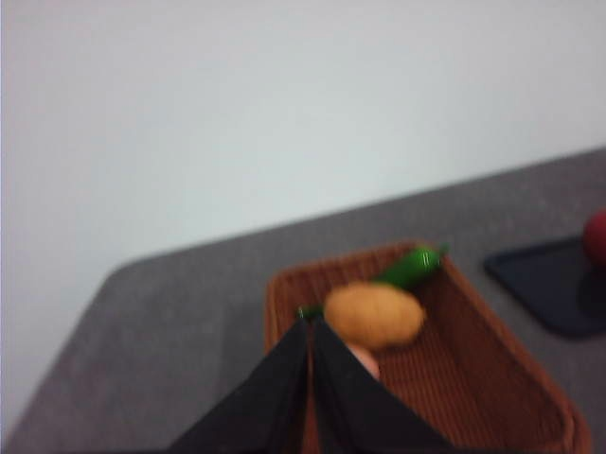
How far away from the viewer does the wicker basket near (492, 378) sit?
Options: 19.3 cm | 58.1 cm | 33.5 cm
33.5 cm
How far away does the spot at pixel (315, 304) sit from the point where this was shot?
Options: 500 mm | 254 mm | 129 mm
500 mm
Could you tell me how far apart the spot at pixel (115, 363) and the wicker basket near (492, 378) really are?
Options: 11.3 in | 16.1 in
16.1 in
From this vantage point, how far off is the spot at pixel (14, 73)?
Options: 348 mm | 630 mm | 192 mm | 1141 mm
630 mm
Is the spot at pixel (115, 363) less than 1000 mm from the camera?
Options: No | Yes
Yes
